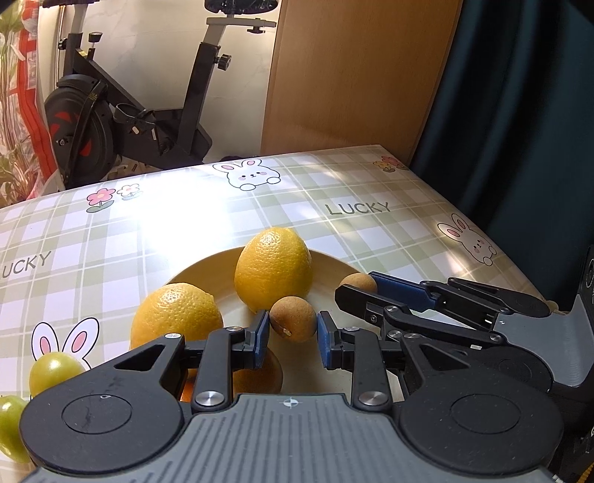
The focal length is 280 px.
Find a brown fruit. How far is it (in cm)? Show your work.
Position in the image: (291, 314)
Edge pixels: (293, 296), (293, 341)
Span in the image = 341 − 296 = 45 px
Physical span ≈ 2.3 cm
Depth = focal length × physical span / span in the image = 280 × 2.3 / 45 = 14.3 cm
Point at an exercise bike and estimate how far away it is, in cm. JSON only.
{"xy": [95, 121], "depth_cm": 74.4}
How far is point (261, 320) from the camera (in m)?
0.128
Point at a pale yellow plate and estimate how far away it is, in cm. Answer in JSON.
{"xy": [304, 373], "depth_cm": 17.5}
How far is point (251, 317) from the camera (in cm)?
20.0
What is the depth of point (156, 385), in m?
0.062
